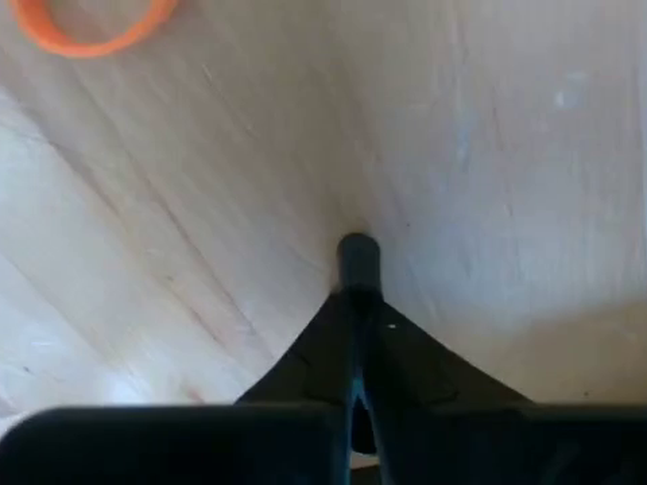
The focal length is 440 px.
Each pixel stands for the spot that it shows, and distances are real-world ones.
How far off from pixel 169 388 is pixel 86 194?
0.204ft

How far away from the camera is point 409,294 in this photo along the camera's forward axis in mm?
102

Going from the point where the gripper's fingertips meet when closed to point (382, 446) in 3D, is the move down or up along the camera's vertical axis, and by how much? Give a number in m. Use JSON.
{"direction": "down", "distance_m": 0.022}

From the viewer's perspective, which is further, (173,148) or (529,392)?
(529,392)

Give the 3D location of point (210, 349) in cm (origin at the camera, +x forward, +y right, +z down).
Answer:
(11.5, -3.0, 2.8)

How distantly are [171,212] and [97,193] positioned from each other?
0.016 m

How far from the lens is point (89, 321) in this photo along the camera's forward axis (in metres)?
0.112

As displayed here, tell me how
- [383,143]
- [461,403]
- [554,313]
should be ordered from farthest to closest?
[554,313] → [383,143] → [461,403]

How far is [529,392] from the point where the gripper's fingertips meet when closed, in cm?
5.3

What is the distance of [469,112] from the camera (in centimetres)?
7.9

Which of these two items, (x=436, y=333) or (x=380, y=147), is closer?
(x=380, y=147)

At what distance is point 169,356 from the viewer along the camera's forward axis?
117 millimetres

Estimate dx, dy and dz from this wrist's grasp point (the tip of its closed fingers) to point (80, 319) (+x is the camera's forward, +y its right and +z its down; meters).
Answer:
(0.002, -0.072, 0.002)

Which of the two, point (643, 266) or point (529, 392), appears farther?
point (529, 392)

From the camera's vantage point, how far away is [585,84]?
0.248 feet

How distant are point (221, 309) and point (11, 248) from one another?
50 millimetres

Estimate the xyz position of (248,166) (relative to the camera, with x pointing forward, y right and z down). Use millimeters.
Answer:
(86, -15, -15)

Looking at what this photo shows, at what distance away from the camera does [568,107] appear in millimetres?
78

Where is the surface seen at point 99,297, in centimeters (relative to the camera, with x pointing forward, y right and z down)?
(10.7, -5.6, 1.3)

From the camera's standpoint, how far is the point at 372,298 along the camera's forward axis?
0.099 m

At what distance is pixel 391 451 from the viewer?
0.078 metres

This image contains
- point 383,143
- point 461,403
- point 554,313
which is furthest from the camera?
point 554,313

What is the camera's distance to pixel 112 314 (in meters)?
0.110

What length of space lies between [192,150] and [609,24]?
7.5 centimetres

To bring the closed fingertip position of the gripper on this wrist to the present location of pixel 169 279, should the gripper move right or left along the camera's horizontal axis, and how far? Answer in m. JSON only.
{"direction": "left", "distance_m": 0.046}

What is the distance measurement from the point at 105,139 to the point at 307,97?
0.133ft
